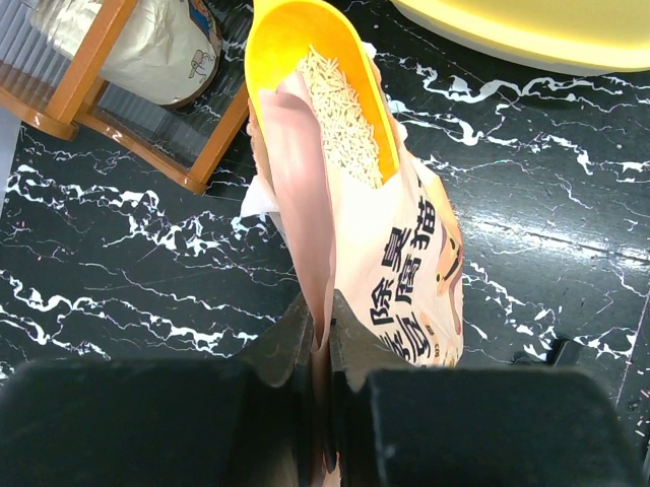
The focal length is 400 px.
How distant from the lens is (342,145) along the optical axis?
181 mm

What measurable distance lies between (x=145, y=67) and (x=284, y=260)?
8.38 inches

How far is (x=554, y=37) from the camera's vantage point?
0.28 m

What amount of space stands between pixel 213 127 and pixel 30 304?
0.32 m

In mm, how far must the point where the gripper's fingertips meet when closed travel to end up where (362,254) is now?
28

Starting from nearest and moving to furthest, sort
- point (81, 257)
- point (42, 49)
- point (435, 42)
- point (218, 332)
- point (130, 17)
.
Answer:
point (130, 17) < point (42, 49) < point (435, 42) < point (218, 332) < point (81, 257)

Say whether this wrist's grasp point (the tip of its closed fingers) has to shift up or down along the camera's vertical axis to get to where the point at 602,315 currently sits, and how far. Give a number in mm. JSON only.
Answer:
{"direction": "down", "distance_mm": 41}

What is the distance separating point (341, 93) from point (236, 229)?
25.8 cm

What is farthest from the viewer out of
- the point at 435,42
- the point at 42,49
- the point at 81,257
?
the point at 81,257

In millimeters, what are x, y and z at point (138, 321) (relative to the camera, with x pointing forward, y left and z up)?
(447, 213, -84)

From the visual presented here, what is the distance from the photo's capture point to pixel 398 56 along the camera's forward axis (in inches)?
15.23

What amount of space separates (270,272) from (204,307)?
86 mm

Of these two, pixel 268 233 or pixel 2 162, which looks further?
pixel 2 162

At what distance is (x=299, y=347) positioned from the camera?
8.6 cm

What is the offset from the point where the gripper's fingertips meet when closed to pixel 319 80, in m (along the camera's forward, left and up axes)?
(0.041, 0.001, 0.100)

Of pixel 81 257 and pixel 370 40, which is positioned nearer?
pixel 370 40

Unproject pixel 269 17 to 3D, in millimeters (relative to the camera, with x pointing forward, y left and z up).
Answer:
(180, 26, 106)

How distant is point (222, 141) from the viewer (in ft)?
1.31

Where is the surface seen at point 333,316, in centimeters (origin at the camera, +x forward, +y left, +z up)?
(11.7, -0.2, -2.0)

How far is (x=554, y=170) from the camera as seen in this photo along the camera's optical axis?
356mm

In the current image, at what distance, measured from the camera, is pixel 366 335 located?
0.325 ft

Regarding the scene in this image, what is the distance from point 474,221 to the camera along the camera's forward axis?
0.37 m

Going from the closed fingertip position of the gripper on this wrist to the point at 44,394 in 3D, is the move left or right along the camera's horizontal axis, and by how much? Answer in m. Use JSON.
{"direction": "left", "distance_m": 0.021}

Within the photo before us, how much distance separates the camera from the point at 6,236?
489mm

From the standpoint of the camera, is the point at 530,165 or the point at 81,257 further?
the point at 81,257

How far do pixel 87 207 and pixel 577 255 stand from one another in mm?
522

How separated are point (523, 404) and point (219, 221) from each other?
0.42 metres
